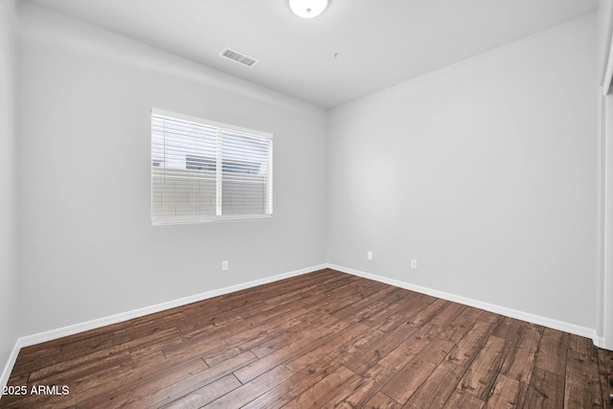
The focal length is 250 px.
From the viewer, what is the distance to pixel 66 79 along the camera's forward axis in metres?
2.30

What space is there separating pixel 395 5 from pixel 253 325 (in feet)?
10.7

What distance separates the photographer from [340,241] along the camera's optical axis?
452 centimetres

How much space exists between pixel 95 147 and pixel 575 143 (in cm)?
460

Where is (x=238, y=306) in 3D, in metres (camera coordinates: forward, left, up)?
(2.96, 0.80, -1.21)

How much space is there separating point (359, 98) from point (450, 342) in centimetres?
362

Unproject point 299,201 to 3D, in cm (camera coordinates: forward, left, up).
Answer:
(427, 12, 5)

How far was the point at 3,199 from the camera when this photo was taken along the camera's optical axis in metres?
1.72

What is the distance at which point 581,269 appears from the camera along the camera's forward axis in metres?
2.34

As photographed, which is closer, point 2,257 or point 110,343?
point 2,257

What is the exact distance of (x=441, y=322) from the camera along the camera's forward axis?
2.60 meters

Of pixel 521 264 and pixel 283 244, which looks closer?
pixel 521 264

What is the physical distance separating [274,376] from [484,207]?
2.81 metres

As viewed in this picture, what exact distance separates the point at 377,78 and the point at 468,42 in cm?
110

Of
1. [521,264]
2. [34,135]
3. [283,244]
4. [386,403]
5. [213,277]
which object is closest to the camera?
[386,403]

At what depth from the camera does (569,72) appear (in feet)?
7.85

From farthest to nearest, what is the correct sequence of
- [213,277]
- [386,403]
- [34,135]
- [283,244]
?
[283,244] → [213,277] → [34,135] → [386,403]

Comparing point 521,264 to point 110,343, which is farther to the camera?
point 521,264

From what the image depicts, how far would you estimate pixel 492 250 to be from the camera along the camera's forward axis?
2.85 metres

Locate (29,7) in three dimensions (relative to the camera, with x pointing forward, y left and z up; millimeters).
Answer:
(2154, 2383, 1695)

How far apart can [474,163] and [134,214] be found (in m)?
3.88

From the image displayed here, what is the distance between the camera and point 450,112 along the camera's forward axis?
317 centimetres

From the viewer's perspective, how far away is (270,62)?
3119 mm
